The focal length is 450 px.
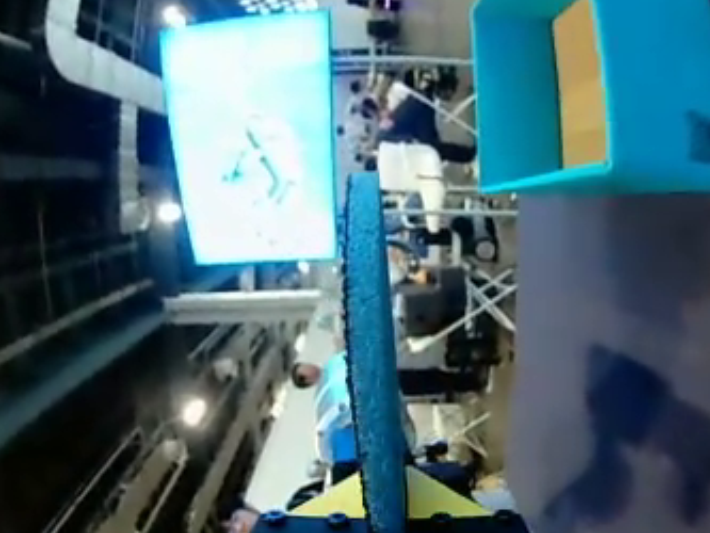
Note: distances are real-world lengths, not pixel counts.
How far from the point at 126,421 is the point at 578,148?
19.455 feet

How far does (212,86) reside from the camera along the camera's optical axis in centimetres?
150.5

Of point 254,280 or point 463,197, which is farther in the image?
point 254,280

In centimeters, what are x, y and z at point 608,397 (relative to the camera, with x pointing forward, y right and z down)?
(50.3, 33.2, 16.8)

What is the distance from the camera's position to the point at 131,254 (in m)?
5.745

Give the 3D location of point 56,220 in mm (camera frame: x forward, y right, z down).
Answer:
(4432, -3521, -610)

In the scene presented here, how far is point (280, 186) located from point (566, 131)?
51.02 inches

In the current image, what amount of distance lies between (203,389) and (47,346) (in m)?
2.681

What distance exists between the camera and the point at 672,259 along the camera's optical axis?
1.234ft

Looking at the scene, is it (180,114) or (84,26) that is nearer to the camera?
(180,114)

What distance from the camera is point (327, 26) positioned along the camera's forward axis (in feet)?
4.615

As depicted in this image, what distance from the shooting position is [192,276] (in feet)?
21.349

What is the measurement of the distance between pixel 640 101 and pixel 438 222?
278.1 centimetres

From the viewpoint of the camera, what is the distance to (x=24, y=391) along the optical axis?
365.3 cm

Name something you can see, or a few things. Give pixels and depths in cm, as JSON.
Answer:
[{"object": "insole", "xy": [367, 357], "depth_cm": 8.1}]

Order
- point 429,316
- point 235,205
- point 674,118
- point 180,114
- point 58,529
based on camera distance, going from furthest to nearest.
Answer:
point 58,529 > point 429,316 > point 235,205 > point 180,114 > point 674,118

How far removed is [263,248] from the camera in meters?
1.886

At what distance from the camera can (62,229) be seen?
455.1cm
